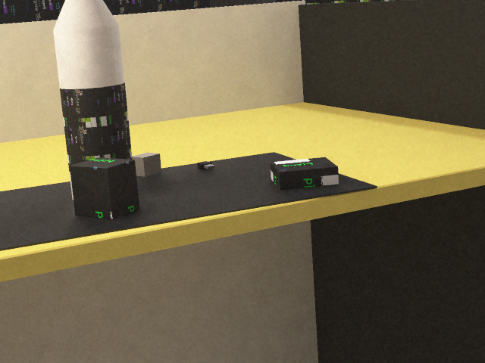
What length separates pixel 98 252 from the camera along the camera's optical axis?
3.364ft

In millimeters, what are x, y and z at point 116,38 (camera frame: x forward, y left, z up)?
(1183, 168, 190)

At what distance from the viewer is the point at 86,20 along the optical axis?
1.16m

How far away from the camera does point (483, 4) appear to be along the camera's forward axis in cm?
151.8

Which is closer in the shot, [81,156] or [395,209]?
[81,156]

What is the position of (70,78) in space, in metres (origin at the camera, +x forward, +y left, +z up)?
(1.172, 0.227, 0.136)

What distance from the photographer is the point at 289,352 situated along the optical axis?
221.6 cm

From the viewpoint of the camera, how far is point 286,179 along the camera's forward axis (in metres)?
1.20

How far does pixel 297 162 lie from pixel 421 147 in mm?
287

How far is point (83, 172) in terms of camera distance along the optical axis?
1111mm

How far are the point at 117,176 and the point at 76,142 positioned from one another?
117 mm

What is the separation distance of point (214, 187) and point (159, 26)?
0.78 meters

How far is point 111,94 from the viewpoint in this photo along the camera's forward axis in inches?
46.54

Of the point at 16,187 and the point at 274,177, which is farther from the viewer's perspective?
the point at 16,187

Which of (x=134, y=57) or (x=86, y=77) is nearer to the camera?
(x=86, y=77)

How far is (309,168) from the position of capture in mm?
1201

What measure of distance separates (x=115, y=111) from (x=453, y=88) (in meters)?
0.71

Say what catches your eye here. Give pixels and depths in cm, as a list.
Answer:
- block (147,164): 135.5 cm
